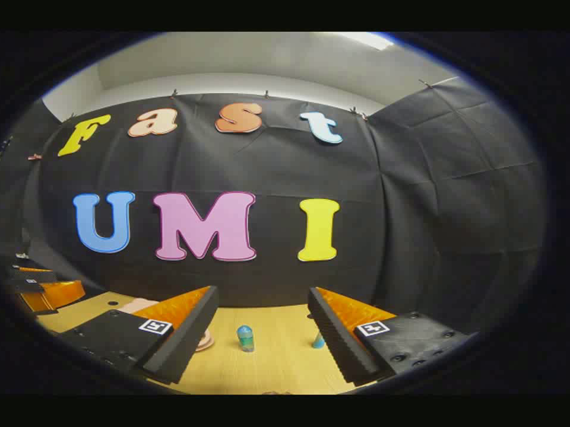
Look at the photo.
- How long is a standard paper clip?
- A standard paper clip is about 3 centimetres long.
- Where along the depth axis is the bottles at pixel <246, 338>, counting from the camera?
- 332 millimeters
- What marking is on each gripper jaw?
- a small black-and-white square tag
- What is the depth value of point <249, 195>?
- 594 millimeters
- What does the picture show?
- A fisheye view past two gripper jaws shows a wooden table with a few small objects, in front of a black cloth bearing colourful letters that spell "Fast UMI".
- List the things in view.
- gripper jaws, wooden table, small blue-green containers, black cloth, colourful letters, ceiling light
